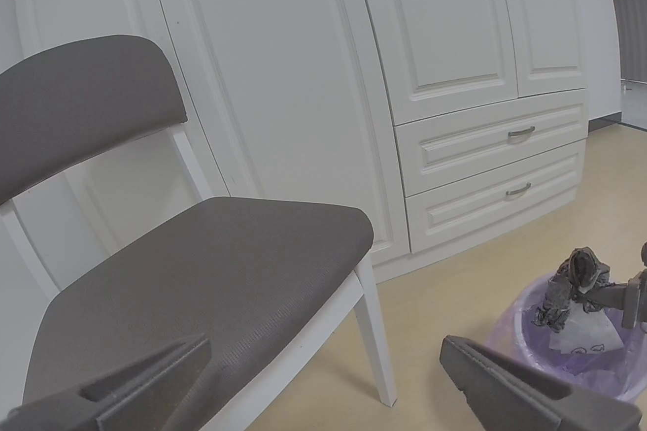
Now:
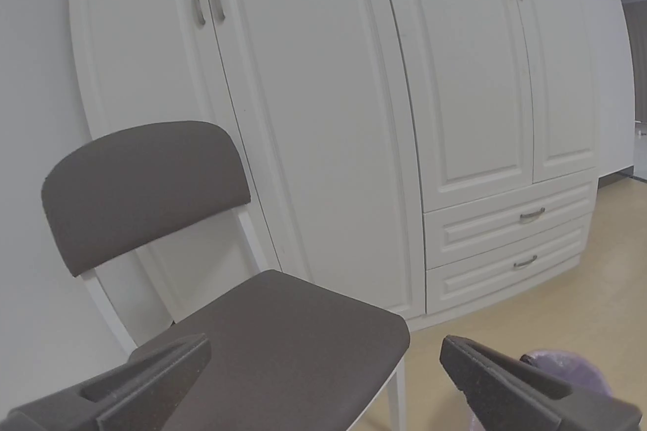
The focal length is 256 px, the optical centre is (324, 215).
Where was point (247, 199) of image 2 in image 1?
[182, 116]
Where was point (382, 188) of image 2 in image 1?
[342, 96]
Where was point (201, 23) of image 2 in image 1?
out of view
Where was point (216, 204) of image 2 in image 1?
[145, 120]
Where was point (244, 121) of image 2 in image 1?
[178, 34]
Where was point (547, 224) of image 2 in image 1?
[538, 148]
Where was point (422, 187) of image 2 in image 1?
[389, 95]
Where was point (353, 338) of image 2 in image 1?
[291, 238]
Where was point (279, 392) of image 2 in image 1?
[176, 313]
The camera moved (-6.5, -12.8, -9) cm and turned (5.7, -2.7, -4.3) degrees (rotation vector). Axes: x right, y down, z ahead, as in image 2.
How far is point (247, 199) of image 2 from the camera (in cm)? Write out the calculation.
Same point in image 1: (182, 116)
Lens distortion: too large to triangulate
Depth by eye ≈ 54.8 cm
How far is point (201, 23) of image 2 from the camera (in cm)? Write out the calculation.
Same point in image 1: out of view, so can't triangulate
Depth by eye ≈ 44.8 cm
